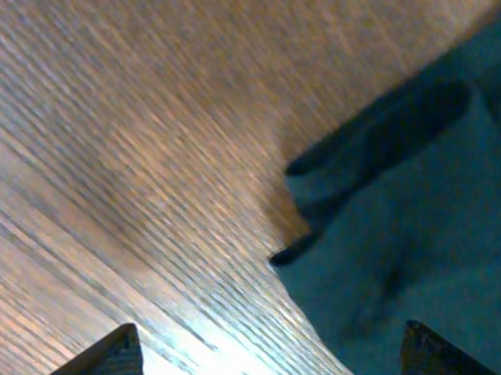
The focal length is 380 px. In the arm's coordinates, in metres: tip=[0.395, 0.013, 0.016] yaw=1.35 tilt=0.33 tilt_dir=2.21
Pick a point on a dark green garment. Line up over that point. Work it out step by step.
Dark green garment: at (466, 195)
Spot straight below the gripper: (253, 297)
Offset right in the picture ≈ 0.065 m
Offset up in the picture ≈ 0.033 m
Picture right, in the arm's axes = (cos(yaw), sin(yaw)) = (cos(1.35), sin(1.35)) = (0.219, 0.976)
Picture up, in the arm's axes = (-sin(yaw), cos(yaw)) = (-0.976, 0.219)
Move = offset right × picture right + offset up × picture up = 0.065 × (0.219, 0.976) + 0.033 × (-0.976, 0.219) = (-0.018, 0.071) m
Goal = tip + move = (0.395, 0.013) + (-0.018, 0.071) = (0.377, 0.084) m
Length of the move = √((-0.018)² + 0.071²) = 0.073 m
Already lined up (within 0.02 m)? 0.073 ≥ 0.02, so no
